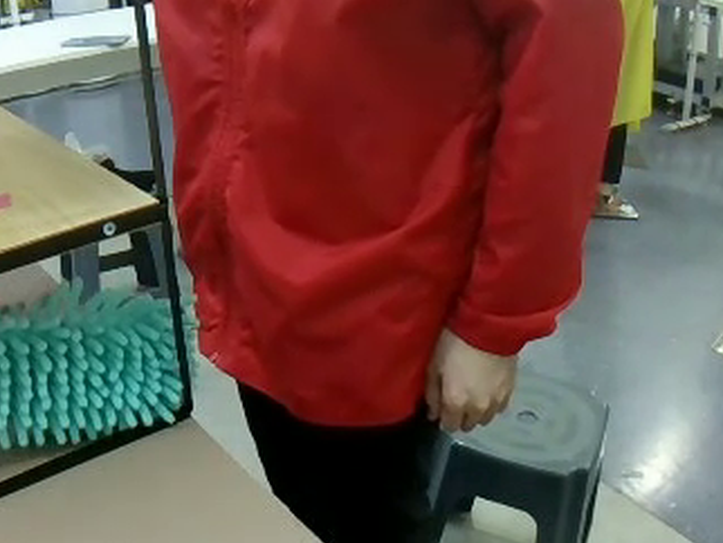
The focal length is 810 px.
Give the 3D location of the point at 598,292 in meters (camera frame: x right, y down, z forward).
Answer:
(0.780, 0.059, 2.589)

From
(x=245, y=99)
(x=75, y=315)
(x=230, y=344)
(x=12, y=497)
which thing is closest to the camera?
(x=12, y=497)

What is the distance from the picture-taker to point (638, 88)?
3.04m

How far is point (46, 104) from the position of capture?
3.81 meters

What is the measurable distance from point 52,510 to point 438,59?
1.346ft

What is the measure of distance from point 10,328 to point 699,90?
5096mm

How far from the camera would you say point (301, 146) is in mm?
619

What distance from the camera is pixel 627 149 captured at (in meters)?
4.01

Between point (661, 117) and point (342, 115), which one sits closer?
point (342, 115)

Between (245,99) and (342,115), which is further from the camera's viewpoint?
(245,99)

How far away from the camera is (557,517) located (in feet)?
4.00

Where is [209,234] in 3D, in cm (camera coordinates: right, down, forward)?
(-14.3, -3.6, 76.0)

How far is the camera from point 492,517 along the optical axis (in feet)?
5.11

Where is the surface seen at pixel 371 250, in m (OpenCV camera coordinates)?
(0.008, -0.017, 0.633)

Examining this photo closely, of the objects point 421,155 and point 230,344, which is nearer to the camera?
point 421,155

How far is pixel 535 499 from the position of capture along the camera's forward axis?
121.9 centimetres

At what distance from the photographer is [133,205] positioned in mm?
470

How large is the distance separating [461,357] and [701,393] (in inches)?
67.11

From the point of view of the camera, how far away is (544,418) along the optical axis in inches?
51.24

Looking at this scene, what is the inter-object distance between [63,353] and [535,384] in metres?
1.04

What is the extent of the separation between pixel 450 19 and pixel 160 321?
29.8cm

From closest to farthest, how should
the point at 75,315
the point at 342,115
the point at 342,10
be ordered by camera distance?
the point at 75,315, the point at 342,10, the point at 342,115

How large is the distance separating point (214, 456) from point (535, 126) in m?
0.31
